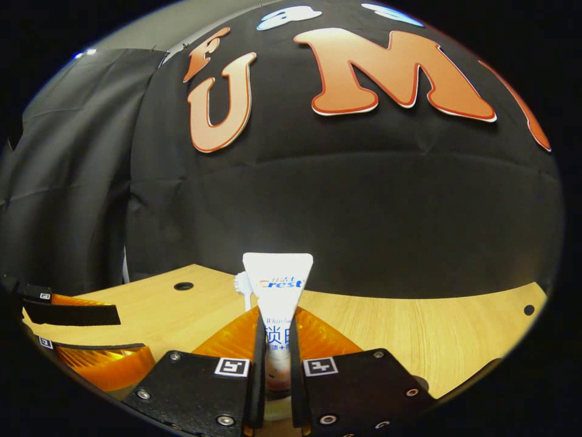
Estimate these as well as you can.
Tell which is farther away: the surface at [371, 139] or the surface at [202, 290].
surface at [202, 290]

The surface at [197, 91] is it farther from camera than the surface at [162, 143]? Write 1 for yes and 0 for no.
0

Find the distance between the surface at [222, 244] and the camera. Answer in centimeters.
48.0

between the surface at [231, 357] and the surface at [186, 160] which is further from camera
surface at [186, 160]

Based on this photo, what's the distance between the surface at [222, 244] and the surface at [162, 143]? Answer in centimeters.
47.0

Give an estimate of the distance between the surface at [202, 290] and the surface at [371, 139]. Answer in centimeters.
47.6

